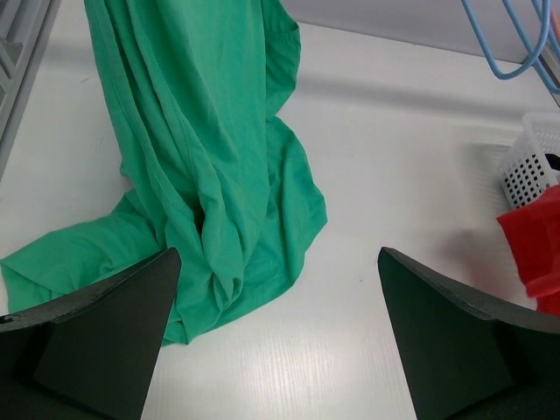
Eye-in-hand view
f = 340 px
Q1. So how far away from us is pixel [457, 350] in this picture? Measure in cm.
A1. Depth: 8.5 cm.

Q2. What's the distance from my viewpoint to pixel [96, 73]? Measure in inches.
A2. Looks like 18.9 in.

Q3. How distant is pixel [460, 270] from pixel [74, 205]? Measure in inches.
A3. Just about 20.0 in.

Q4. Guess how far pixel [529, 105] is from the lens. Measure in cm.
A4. Maybe 72.2 cm.

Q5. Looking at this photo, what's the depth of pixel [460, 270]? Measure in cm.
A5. It's about 48.4 cm away.

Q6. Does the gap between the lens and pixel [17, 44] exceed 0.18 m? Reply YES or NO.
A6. YES

